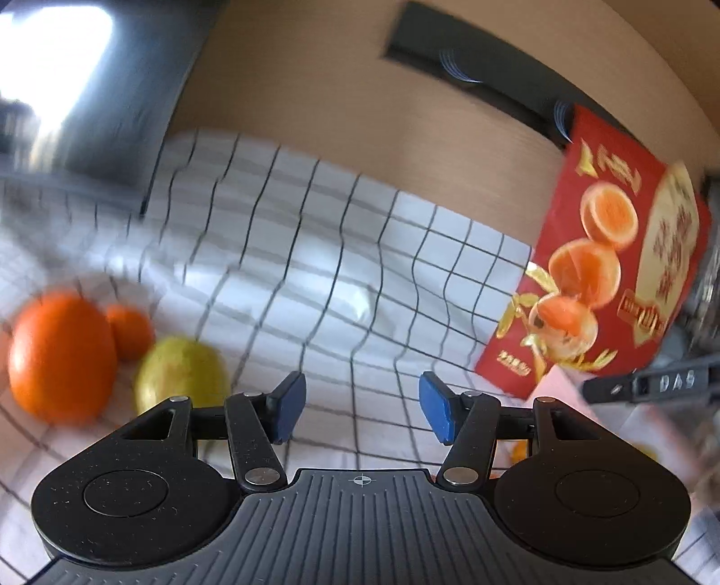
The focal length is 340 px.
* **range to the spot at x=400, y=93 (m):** 0.325
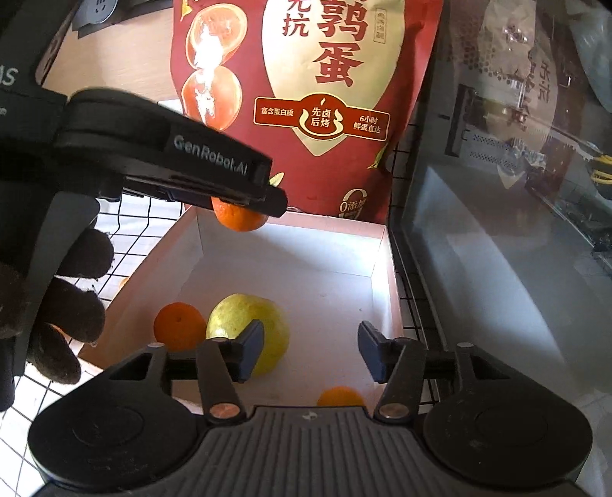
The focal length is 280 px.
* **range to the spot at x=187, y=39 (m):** 0.217
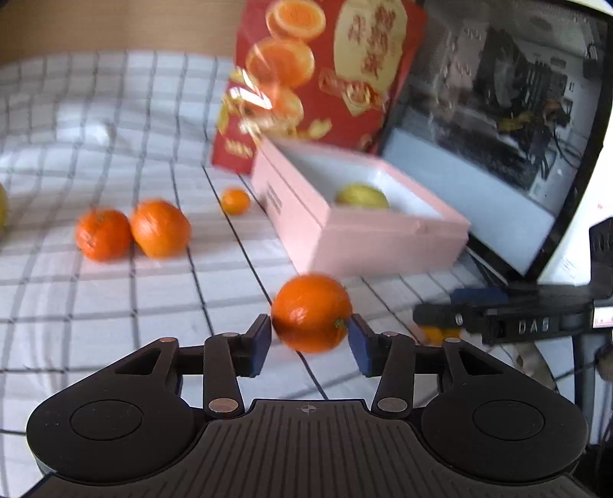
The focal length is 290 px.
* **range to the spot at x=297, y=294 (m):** 0.135
